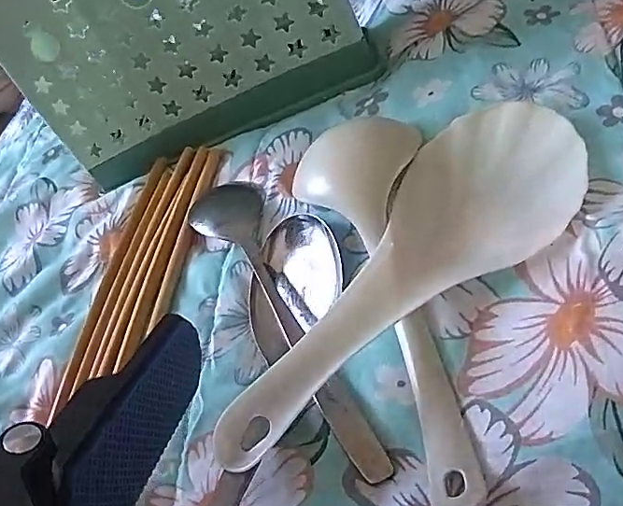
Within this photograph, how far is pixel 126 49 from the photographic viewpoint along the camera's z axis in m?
0.27

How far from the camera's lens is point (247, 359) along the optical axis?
21.8 centimetres

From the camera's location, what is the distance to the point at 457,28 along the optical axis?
10.67 inches

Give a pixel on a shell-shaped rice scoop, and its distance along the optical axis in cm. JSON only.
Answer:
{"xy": [498, 189], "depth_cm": 20.4}

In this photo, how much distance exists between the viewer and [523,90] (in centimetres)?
22.7

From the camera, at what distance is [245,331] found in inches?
8.92

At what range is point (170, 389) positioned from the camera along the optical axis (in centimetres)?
10.9

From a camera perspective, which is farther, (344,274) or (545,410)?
(344,274)

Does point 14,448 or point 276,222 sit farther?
point 276,222

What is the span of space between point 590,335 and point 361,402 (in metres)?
0.08

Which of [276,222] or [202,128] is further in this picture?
[202,128]

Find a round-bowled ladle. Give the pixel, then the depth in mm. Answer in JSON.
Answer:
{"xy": [355, 158], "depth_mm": 227}

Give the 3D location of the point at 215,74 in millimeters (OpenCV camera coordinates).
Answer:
(-53, -92, 290)

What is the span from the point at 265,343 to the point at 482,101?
0.14m

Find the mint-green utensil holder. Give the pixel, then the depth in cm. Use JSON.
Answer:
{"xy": [177, 20], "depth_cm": 26.6}

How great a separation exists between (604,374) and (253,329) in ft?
0.43

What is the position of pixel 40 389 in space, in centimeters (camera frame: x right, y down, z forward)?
(-13.7, 7.2, 26.1)

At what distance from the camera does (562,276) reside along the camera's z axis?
0.17 meters

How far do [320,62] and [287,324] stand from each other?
0.15 m

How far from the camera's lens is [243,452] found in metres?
0.19
